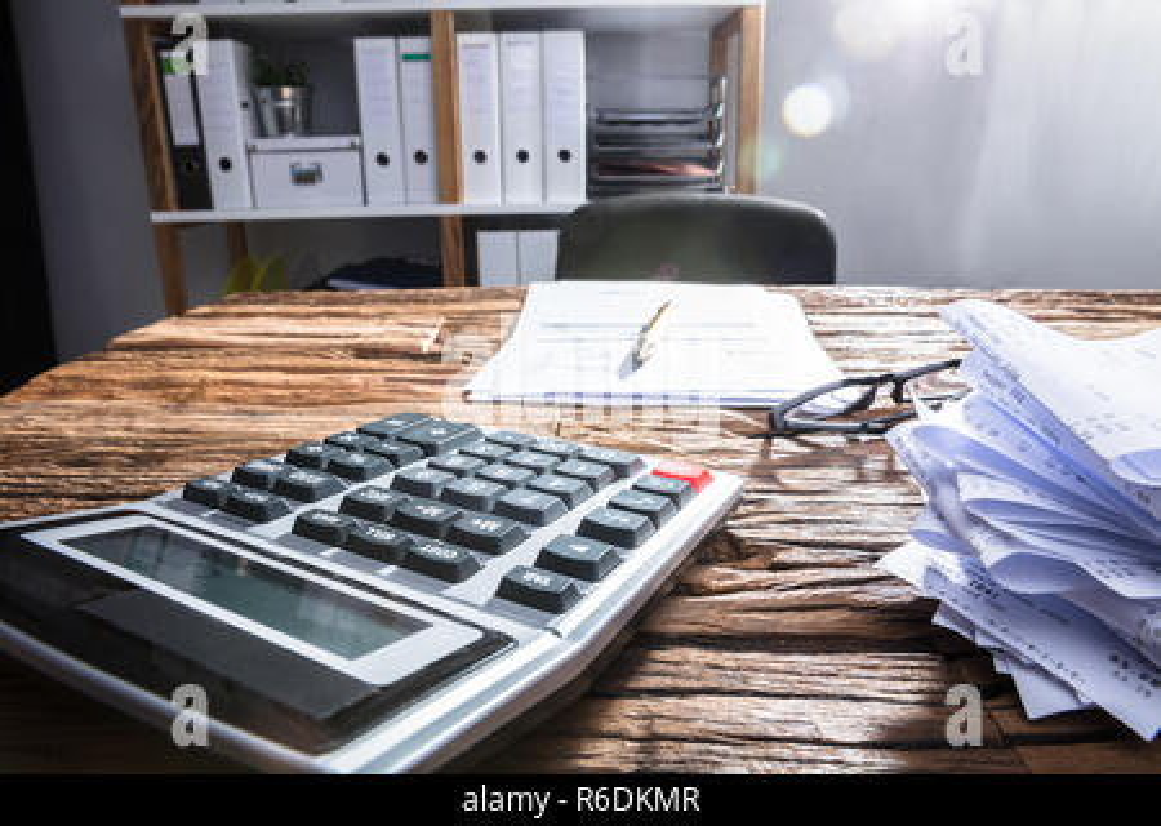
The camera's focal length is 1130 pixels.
Depth of the eyeglasses from the viewer? 0.78 m
How far does the white binder at (522,117) lie from the point of view of this shot? 1.99 m
the camera and the file folder at (563,117) more than 3 m apart? No
Tell me the distance from the viewpoint to the point at (24,29). 2.39 m
Looking at this photo, what's the depth of the point at (455,58)? 1.96 m
The point at (865,388) — depth? 0.81 m
Can you tell how far the point at (795,703) is from the camera? 0.47 m
Estimate how far the white binder at (522,117) lies from the file folder at (563,117) in the physical scene. 0.07 m
